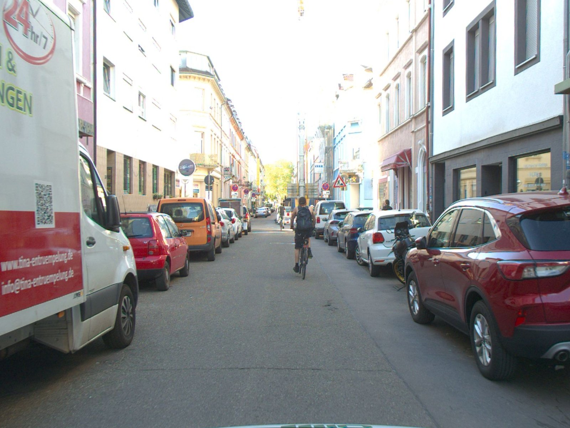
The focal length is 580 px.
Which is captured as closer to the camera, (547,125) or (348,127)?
(547,125)

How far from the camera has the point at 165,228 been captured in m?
11.6

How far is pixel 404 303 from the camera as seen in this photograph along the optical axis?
9.72m

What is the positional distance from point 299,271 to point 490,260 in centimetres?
802

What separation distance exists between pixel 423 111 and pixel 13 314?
2130 centimetres

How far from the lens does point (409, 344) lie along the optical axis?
266 inches

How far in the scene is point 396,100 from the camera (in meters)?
29.1

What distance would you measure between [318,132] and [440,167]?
138 feet

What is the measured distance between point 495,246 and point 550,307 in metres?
1.04

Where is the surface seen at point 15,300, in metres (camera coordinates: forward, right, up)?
(3.71, -1.72, -0.53)

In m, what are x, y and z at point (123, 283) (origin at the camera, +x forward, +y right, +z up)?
(6.27, -1.75, -0.71)

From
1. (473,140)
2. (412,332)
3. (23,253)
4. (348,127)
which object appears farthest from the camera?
(348,127)

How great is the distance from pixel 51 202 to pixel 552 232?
4.05 metres

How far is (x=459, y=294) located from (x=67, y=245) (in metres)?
4.11

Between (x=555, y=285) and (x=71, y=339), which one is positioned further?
(x=71, y=339)

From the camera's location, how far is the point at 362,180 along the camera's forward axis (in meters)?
48.9

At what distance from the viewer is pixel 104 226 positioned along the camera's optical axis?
6.00 m

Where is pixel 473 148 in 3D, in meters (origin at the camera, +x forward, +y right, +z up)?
(16.83, 5.56, 1.83)

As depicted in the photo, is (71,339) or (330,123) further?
(330,123)

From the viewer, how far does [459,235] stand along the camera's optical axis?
20.9 ft

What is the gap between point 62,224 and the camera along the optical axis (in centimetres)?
452

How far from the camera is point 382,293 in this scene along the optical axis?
10.9m

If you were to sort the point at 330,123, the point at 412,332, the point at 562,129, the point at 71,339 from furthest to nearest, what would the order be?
the point at 330,123
the point at 562,129
the point at 412,332
the point at 71,339
